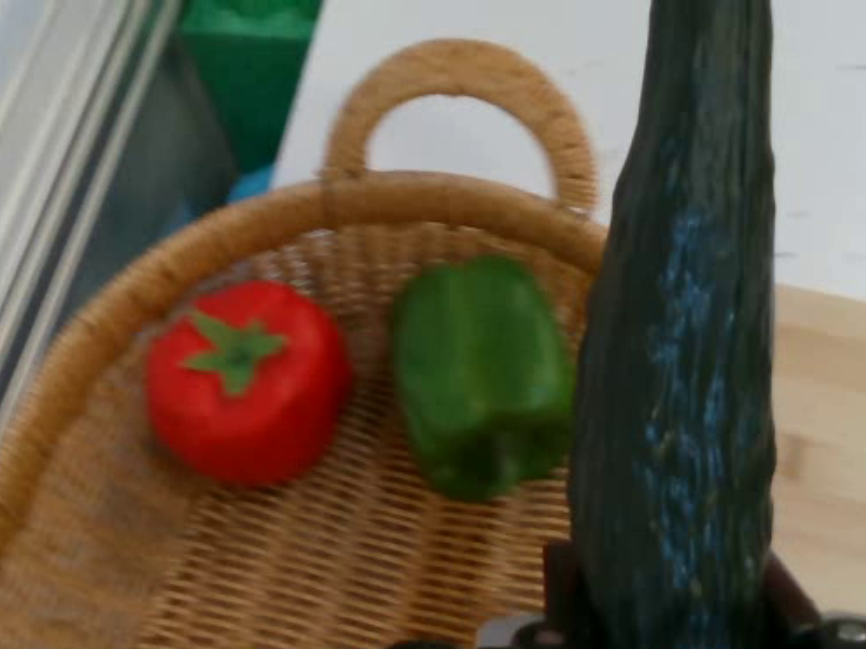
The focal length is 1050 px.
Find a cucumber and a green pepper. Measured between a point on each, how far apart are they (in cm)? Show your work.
Cucumber: at (684, 403), depth ≈ 14.9 cm
Green pepper: at (483, 378), depth ≈ 36.9 cm
Difference in the image plane ≈ 2.7 cm
Depth difference = 36.9 − 14.9 = 22.0 cm
Straight-line distance = √(difference in the image plane² + depth difference²) = √(2.7² + 22.0²) = 22.2 cm
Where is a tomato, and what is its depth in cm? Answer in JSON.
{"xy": [245, 382], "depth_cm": 37.7}
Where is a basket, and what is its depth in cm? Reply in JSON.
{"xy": [132, 579], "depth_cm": 41.4}
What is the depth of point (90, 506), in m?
0.407
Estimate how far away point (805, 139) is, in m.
0.517
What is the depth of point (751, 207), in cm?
15.0
